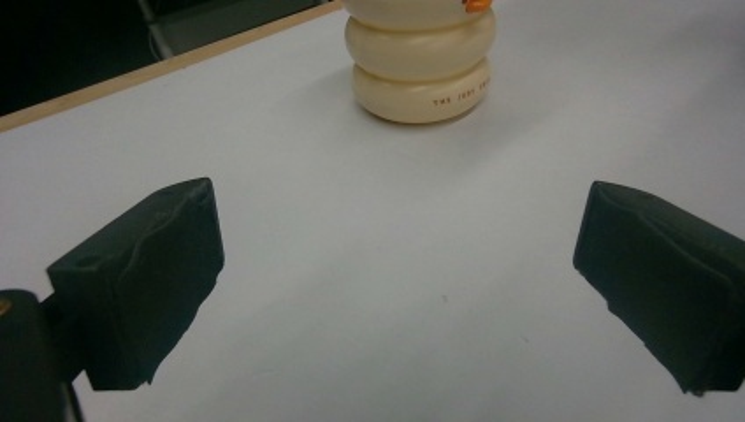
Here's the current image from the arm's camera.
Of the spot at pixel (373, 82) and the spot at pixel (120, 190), the spot at pixel (373, 82) is higher.
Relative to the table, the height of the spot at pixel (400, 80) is 1.5 inches.
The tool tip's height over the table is 3.3 inches.
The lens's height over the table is 6.3 inches.
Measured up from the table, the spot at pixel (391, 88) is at 1.2 inches.
